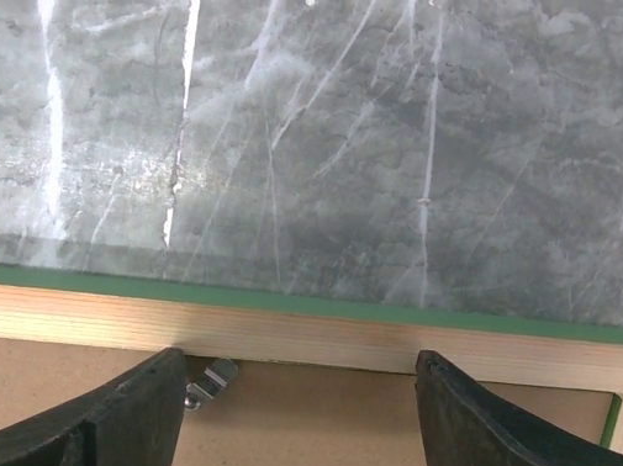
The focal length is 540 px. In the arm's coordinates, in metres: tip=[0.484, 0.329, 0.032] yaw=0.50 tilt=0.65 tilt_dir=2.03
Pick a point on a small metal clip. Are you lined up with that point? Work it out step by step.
Small metal clip: pixel (206, 387)
Going straight down, the gripper lands at: (298, 356)
Gap right in the picture: about -0.027 m
Gap up in the picture: about -0.010 m
Picture right, in the arm's axes = (cos(yaw), sin(yaw)) = (cos(0.50), sin(0.50)) = (0.878, 0.479)
Picture up, in the arm's axes = (-sin(yaw), cos(yaw)) = (-0.479, 0.878)
Move = gap right * picture right + gap up * picture up = -0.027 * (0.878, 0.479) + (-0.010) * (-0.479, 0.878) = (-0.019, -0.022) m
Target = tip + move = (0.484, 0.329) + (-0.019, -0.022) = (0.465, 0.307) m
Distance to move = sqrt((-0.019)^2 + (-0.022)^2) = 0.029 m
Lined up (within 0.02 m)? 0.029 >= 0.02, so no
